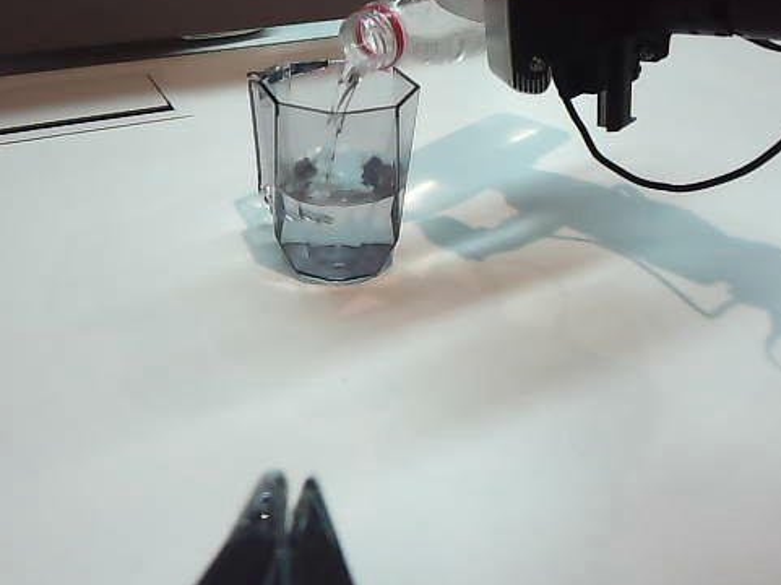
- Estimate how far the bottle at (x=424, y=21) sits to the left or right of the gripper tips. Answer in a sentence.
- It's 1.4 inches to the right.
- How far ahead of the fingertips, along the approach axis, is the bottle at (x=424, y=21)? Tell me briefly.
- Roughly 12.3 inches.
